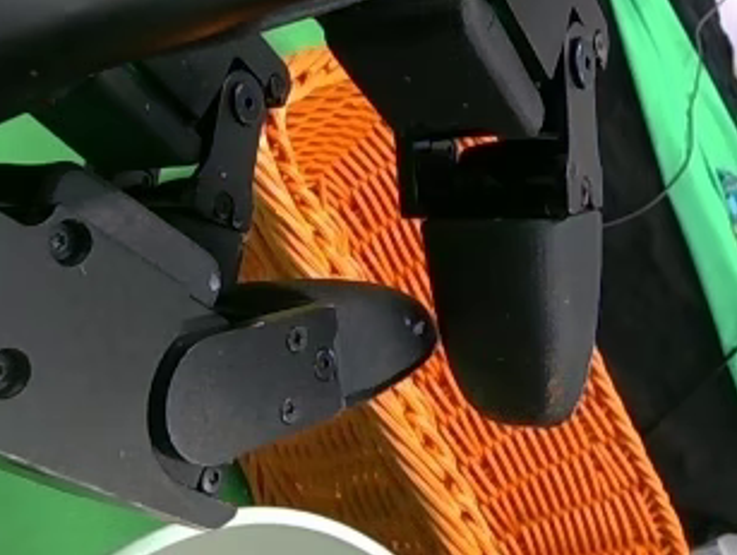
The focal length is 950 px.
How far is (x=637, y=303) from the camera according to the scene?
94.5 cm

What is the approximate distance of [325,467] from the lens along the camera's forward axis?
321mm

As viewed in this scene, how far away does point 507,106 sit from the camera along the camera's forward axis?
122 millimetres

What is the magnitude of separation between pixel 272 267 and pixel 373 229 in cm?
15.5

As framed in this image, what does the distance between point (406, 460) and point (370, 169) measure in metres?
0.19

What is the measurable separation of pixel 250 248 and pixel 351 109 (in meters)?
0.11

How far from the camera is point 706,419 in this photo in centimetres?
98.6

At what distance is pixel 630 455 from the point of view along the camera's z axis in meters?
0.47

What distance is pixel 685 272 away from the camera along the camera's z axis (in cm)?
93.1

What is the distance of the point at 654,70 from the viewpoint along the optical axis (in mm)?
902

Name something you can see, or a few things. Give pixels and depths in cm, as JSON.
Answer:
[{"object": "basket", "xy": [474, 529], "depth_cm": 29.1}]

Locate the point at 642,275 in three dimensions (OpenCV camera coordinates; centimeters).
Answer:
(27.7, -0.2, 93.4)

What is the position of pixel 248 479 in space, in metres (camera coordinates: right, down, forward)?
(-0.042, 0.072, 0.349)

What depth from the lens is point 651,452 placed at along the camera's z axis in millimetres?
1012
